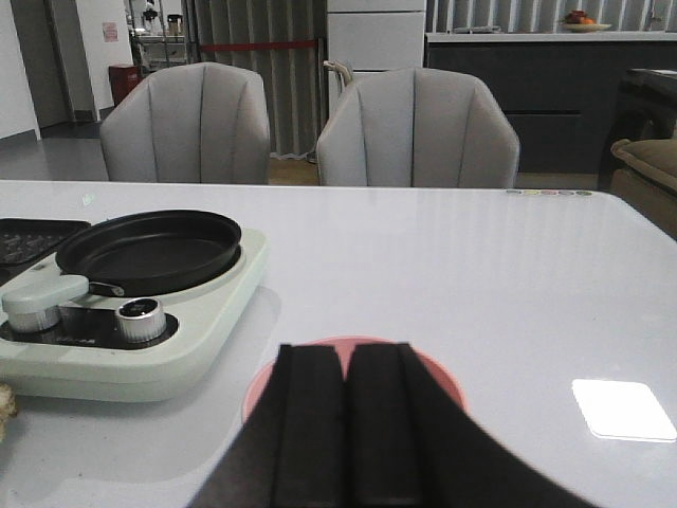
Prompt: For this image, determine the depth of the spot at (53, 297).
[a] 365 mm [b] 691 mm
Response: a

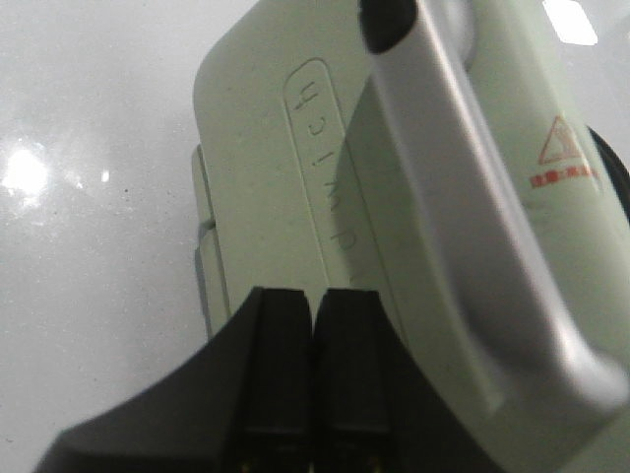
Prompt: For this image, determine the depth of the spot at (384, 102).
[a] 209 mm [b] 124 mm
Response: b

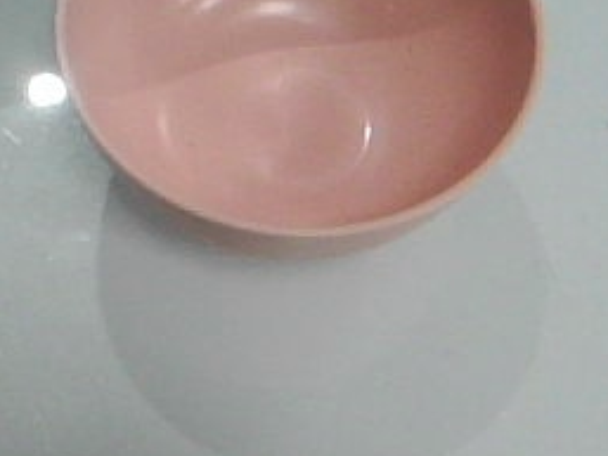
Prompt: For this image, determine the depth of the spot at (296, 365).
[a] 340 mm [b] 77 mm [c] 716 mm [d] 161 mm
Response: a

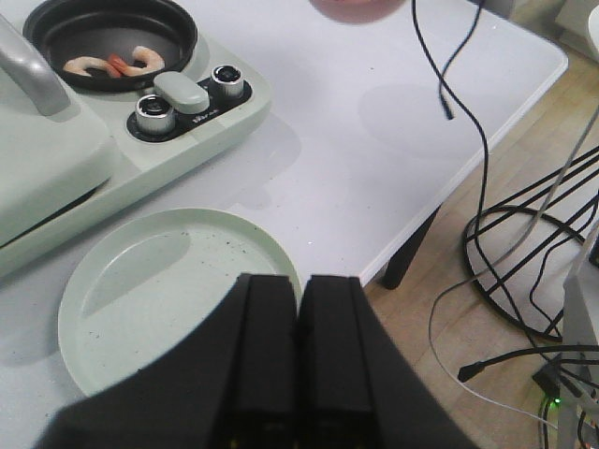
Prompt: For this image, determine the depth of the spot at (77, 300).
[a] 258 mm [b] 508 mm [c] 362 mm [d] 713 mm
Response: c

